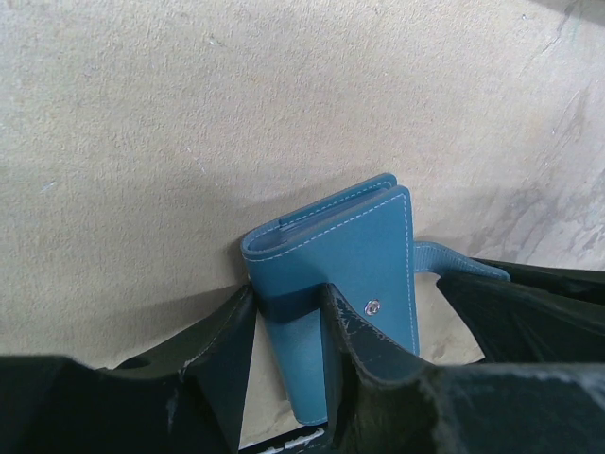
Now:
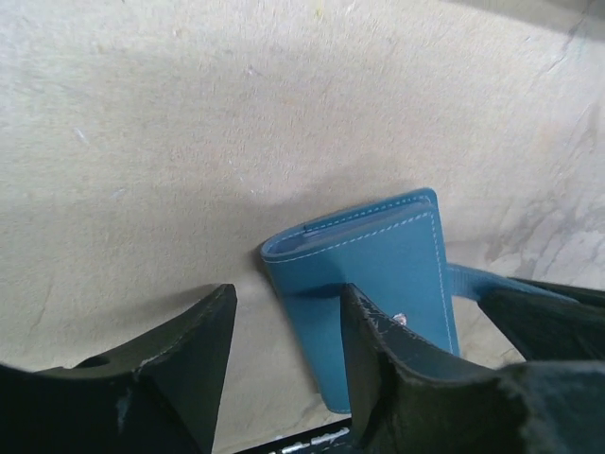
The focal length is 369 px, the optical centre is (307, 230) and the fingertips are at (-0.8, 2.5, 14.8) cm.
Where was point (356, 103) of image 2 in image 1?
[337, 83]
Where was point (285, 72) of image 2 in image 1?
[253, 43]
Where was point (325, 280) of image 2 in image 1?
[303, 278]
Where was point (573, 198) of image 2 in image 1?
[556, 187]
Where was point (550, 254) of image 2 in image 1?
[531, 246]
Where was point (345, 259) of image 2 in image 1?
[321, 253]
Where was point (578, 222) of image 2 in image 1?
[559, 212]
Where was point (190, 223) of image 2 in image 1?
[142, 221]
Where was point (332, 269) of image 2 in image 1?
[310, 265]
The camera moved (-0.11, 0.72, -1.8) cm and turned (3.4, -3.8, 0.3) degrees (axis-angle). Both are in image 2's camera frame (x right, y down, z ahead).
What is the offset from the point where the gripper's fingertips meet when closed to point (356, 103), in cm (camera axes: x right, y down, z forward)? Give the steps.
Match in image 1: (337, 83)
Lens distortion: small
Corrected for the turn = (337, 83) rotated by (-3.4, 3.8, -0.3) degrees = (360, 107)
Shift in x = 360 − 356 = 4 px, too small to triangulate
Depth ≈ 15.6 cm
Right of the camera = (x − centre x) × depth / focal length = (356 − 307) × 15.6 / 369 = 2.1 cm
Down from the camera = (y − centre y) × depth / focal length = (103 − 230) × 15.6 / 369 = -5.4 cm
From the fingertips = (right, down, depth) − fingertips = (2.1, -5.4, 15.6) − (-0.8, 2.5, 14.8) = (2.9, -7.9, 0.8) cm
Between the fingers? no
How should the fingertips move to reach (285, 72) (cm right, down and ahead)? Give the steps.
Match in image 1: (253, 43)
Lens distortion: small
Corrected for the turn = (253, 43) rotated by (-3.4, 3.8, -0.3) degrees = (278, 71)
Shift in x = 278 − 285 = -7 px, too small to triangulate
Depth ≈ 13.8 cm
Right of the camera = (x − centre x) × depth / focal length = (285 − 307) × 13.8 / 369 = -0.8 cm
Down from the camera = (y − centre y) × depth / focal length = (72 − 230) × 13.8 / 369 = -5.9 cm
From the fingertips = (right, down, depth) − fingertips = (-0.8, -5.9, 13.8) − (-0.8, 2.5, 14.8) = (0.0, -8.4, -1.0) cm
Between the fingers? no
